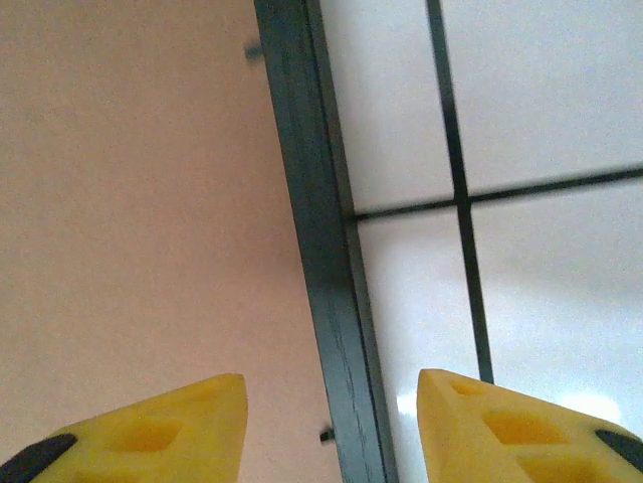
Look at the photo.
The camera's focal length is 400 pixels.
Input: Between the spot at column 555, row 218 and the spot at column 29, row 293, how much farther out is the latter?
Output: ~2.9 inches
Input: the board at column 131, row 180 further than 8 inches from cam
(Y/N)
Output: N
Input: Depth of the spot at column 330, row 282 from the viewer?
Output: ~5.0 inches
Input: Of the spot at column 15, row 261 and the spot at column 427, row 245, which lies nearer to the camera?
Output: The spot at column 427, row 245
